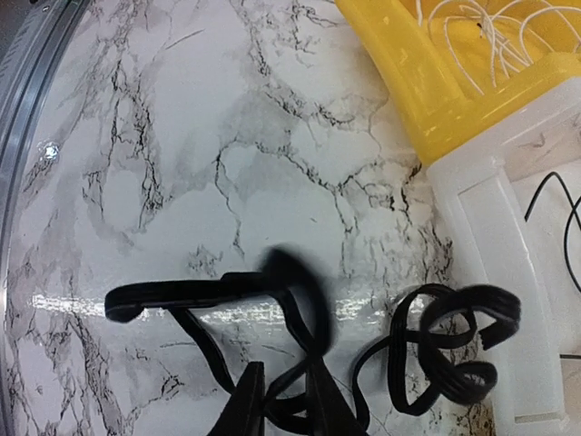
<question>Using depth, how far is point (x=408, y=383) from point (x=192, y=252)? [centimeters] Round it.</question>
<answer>Around 11 cm</answer>
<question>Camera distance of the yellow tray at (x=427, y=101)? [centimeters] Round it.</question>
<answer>Around 11 cm</answer>
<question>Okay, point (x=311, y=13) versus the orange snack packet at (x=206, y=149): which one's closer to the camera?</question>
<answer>Not in view</answer>
